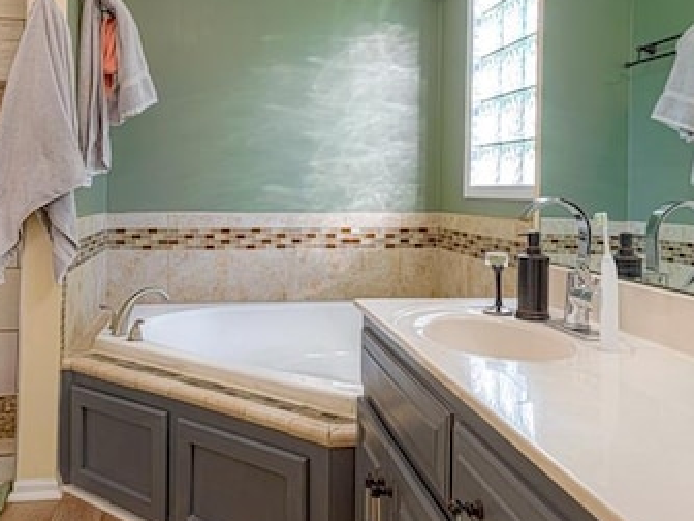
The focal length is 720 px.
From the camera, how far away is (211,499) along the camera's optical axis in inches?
85.5

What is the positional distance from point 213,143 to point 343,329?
110cm

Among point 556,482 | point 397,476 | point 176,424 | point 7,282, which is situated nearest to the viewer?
point 556,482

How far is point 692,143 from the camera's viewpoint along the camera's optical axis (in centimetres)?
143

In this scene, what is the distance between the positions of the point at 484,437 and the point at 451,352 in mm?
312

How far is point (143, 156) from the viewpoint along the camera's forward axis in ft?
11.3

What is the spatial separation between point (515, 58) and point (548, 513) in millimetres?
2366

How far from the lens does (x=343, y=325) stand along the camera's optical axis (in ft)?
11.0

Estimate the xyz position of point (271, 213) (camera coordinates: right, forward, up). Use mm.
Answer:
(-370, 3537, 233)

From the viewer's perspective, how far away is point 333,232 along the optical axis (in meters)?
3.58

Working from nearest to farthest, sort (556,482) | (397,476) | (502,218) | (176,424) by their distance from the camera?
(556,482) < (397,476) < (176,424) < (502,218)

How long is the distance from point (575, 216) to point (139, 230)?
229cm

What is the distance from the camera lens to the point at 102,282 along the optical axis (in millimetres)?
3285

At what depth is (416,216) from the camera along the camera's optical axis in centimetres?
365

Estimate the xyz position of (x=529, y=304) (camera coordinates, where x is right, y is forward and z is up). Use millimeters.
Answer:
(422, 1647, -101)

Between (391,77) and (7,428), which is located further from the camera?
(391,77)

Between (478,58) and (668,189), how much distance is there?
73.5 inches

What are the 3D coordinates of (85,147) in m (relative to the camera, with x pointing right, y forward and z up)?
(-0.99, 2.73, 0.43)

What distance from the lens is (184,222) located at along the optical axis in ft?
11.4

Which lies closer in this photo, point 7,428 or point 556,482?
point 556,482

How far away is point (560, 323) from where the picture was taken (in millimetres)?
1562

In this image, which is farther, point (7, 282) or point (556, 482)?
point (7, 282)

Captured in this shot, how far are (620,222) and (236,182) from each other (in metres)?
2.21
